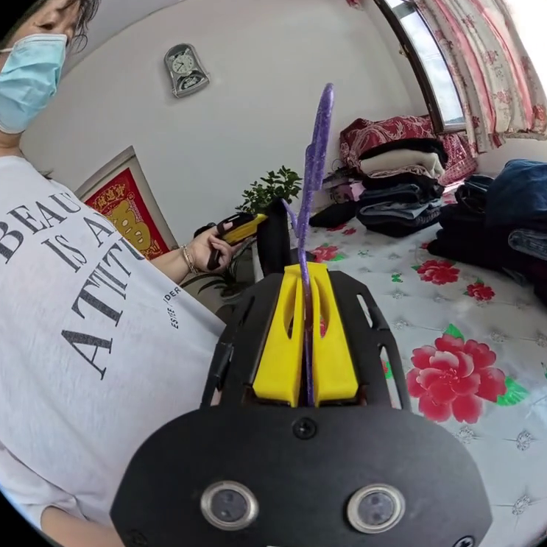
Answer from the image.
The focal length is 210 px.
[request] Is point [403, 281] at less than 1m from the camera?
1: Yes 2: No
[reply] 1
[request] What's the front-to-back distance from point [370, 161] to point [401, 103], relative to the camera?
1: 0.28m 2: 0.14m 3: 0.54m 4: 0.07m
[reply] 3
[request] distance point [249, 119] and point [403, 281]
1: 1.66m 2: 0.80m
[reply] 1
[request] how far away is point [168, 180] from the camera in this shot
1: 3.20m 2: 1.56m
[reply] 2
